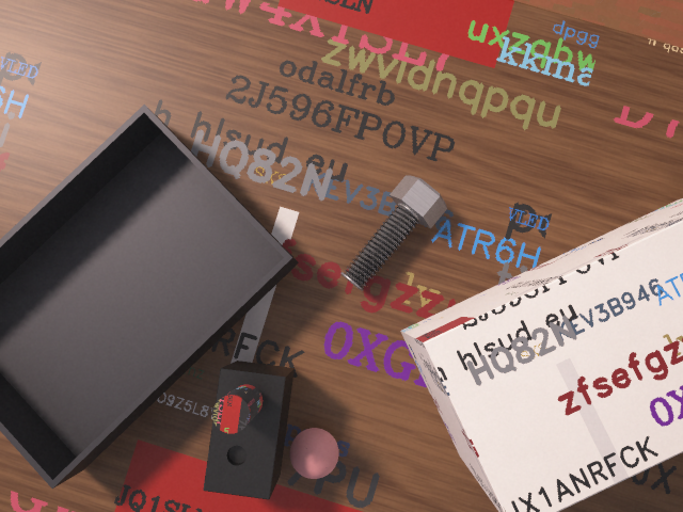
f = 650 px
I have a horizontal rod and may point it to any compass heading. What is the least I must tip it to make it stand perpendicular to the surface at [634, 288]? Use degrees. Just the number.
90

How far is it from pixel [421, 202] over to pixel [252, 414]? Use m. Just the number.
0.172

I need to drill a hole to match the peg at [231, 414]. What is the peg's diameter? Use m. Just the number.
0.020

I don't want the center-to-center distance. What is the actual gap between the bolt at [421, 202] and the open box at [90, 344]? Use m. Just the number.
0.030

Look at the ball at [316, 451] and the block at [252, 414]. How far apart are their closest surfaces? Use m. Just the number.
0.006

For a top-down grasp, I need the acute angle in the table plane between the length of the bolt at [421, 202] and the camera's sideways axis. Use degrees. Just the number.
50

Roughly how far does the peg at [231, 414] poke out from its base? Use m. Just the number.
0.048

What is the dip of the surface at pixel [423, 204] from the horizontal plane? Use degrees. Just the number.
1

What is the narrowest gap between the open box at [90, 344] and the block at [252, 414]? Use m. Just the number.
0.019

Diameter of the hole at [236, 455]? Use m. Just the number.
0.012

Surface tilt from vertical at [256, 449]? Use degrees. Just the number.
90

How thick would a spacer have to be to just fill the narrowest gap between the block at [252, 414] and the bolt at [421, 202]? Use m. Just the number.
0.070

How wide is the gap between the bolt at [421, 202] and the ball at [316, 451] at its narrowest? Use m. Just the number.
0.095

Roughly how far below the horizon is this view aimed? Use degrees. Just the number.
85

